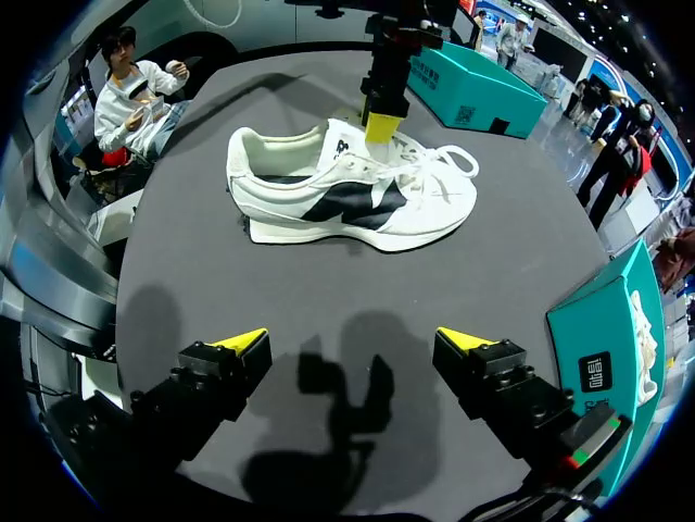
Between the spot at 415,355 and the spot at 250,76, the more distant from the lens is the spot at 250,76.
The spot at 411,355 lies at roughly 212 millimetres from the camera.
From the viewpoint of this photo, the spot at 355,213 is 226 millimetres away.
The spot at 401,337 is at a depth of 220 millimetres.
Of the spot at 205,227 and the spot at 371,133, the one sitting further away is the spot at 205,227.
